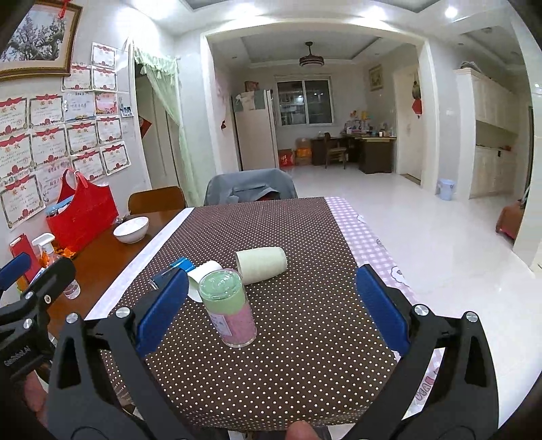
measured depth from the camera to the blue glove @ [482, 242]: Blue glove not found
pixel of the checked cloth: [369, 237]
